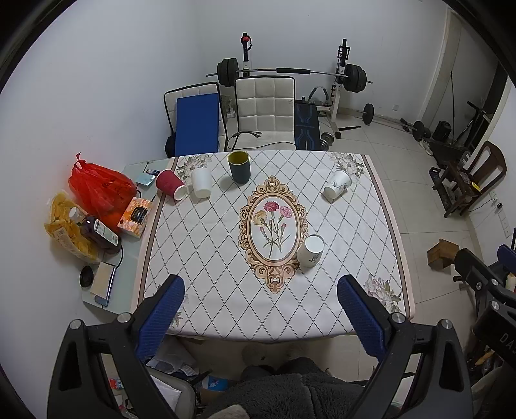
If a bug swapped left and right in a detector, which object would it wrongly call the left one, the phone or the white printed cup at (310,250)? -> the white printed cup
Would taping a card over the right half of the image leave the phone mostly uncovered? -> yes
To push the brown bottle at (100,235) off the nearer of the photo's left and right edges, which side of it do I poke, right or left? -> right
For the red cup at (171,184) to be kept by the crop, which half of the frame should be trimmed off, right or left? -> right
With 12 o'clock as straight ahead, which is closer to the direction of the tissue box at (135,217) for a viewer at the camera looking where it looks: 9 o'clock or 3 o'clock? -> 9 o'clock
